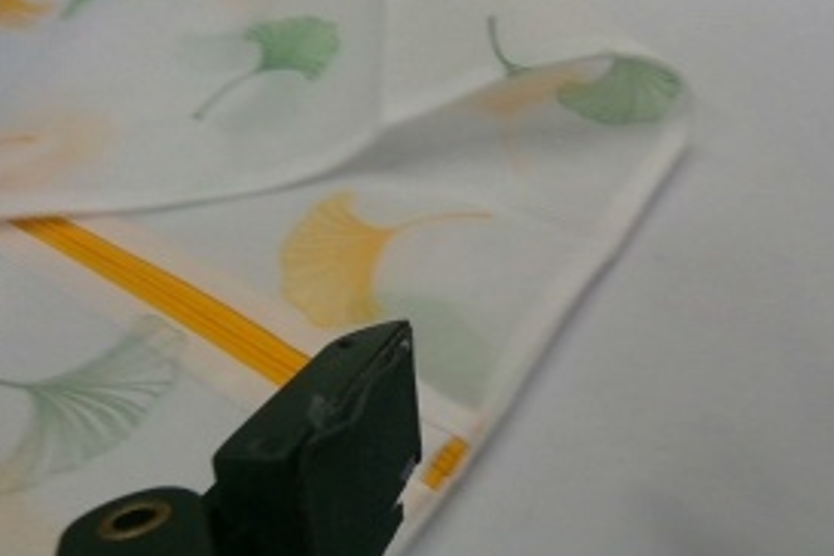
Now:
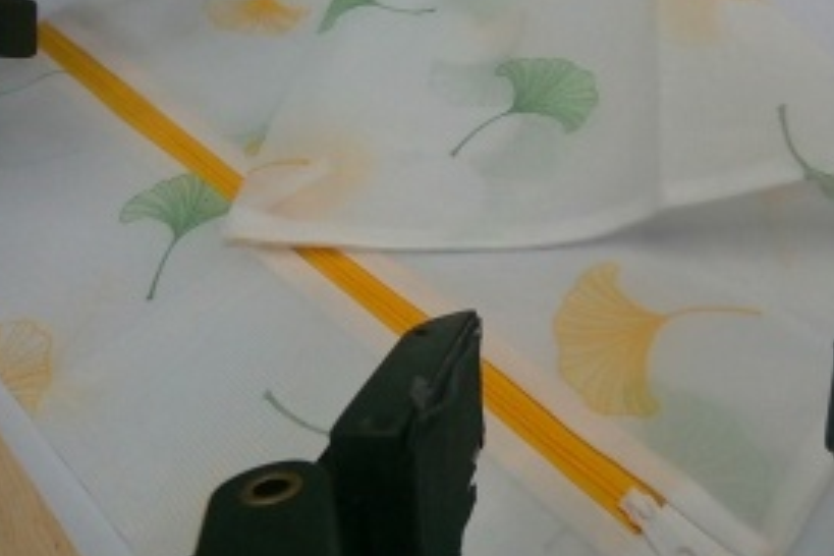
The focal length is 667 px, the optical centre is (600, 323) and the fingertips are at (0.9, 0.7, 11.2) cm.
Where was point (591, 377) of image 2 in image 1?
[315, 295]
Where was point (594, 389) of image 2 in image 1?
[317, 305]
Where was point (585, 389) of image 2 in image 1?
[308, 307]
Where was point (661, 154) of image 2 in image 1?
[382, 79]
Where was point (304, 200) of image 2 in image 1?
[27, 175]
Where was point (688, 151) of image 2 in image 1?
[406, 71]
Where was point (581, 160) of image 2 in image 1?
[320, 103]
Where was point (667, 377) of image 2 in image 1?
[393, 284]
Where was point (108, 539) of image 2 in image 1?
out of view
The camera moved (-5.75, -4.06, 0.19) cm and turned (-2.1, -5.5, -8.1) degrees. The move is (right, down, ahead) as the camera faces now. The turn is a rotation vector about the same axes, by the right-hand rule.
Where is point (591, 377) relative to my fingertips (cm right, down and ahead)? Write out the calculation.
Match in image 1: (315, 295)
Lens distortion: small
With the camera's turn undone = (315, 295) rotated by (2.1, 5.5, 8.1) degrees = (395, 238)
Shift in x = 395 - 591 = -196 px
Pixels from centre = 395 - 600 = -205 px
Depth = (focal length * move right - pixels from centre * move ahead) / shift = (667 * (-5.75) - (-205) * 0.19) / (-196) = (-3835.25 - (-38.95)) / (-196) = -3796.3 / (-196) = 19.4 cm
Right of the camera = (x - centre x) * depth / focal length = (591 - 600) * 19.4 / 667 = -0.3 cm
Down from the camera = (y - centre y) * depth / focal length = (377 - 323) * 19.4 / 667 = 1.6 cm
From the fingertips = (right, down, depth) - fingertips = (-0.3, 1.6, 19.4) - (0.9, 0.7, 11.2) = (-1.2, 0.9, 8.2) cm
Between the fingers? no
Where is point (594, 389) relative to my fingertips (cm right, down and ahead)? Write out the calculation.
Match in image 1: (317, 305)
Lens distortion: small
With the camera's turn undone = (317, 305) rotated by (2.1, 5.5, 8.1) degrees = (396, 248)
Shift in x = 396 - 594 = -198 px
Pixels from centre = 396 - 600 = -204 px
Depth = (focal length * move right - pixels from centre * move ahead) / shift = (667 * (-5.75) - (-204) * 0.19) / (-198) = (-3835.25 - (-38.76)) / (-198) = -3796.49 / (-198) = 19.2 cm
Right of the camera = (x - centre x) * depth / focal length = (594 - 600) * 19.2 / 667 = -0.2 cm
Down from the camera = (y - centre y) * depth / focal length = (389 - 323) * 19.2 / 667 = 1.9 cm
From the fingertips = (right, down, depth) - fingertips = (-0.2, 1.9, 19.2) - (0.9, 0.7, 11.2) = (-1.1, 1.2, 8.0) cm
Between the fingers? no
